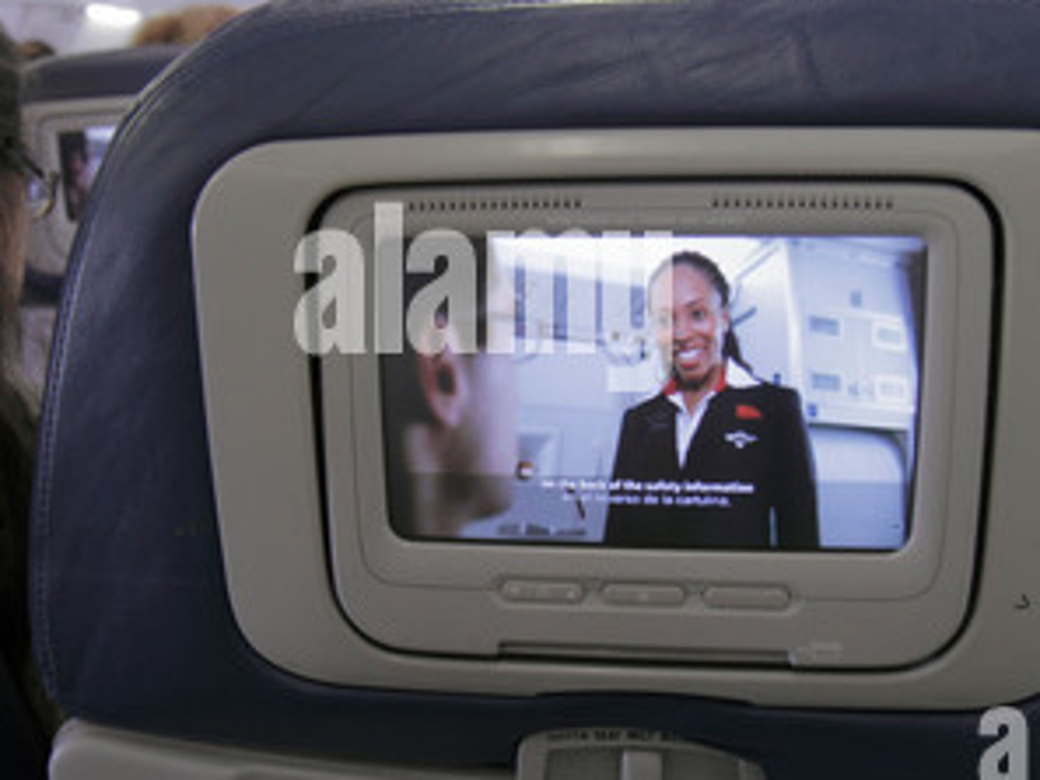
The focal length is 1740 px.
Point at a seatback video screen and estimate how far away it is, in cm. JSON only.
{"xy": [656, 393], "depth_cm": 64.3}
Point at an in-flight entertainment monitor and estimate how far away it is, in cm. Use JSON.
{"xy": [663, 410], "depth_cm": 64.3}
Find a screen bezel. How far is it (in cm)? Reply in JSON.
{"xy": [1020, 383], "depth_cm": 61.7}
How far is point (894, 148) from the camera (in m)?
0.606
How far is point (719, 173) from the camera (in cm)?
61.4
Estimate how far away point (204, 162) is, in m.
0.635
